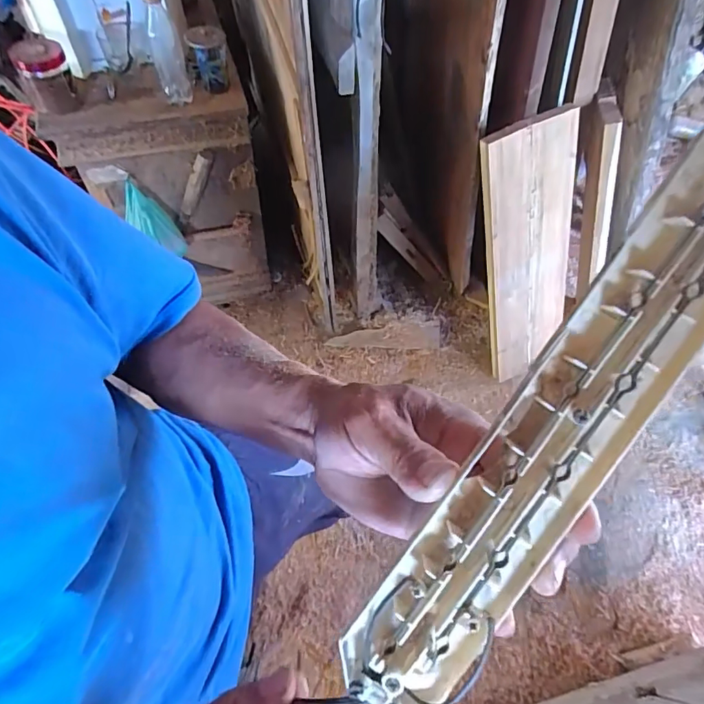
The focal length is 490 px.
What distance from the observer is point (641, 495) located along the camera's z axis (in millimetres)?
1274

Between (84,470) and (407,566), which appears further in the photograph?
(84,470)

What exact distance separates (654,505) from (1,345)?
146.0cm

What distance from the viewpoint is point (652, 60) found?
1.012 metres

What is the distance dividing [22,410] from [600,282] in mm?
243

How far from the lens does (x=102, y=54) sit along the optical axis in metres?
1.132

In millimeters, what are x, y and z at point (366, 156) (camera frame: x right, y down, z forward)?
(32, -425, 1034)

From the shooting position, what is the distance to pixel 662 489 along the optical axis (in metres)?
1.295

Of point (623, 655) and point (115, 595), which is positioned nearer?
point (115, 595)

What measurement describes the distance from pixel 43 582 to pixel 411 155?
126.6 cm

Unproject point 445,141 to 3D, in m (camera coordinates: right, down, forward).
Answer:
(0.245, -0.550, 1.240)

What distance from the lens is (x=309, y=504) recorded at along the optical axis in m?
0.702

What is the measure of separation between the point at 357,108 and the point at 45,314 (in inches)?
32.72

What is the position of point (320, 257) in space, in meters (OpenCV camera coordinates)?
(-0.075, -0.240, 1.211)

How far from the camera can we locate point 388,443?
0.746 ft

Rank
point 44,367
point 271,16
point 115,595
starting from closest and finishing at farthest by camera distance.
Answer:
point 44,367 < point 115,595 < point 271,16

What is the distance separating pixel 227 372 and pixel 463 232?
42.39 inches

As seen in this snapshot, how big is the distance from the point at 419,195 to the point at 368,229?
228 millimetres

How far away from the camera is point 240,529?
1.550 ft

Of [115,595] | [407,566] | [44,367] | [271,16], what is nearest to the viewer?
[407,566]

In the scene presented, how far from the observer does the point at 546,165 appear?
3.197 ft

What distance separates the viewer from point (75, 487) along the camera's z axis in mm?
236
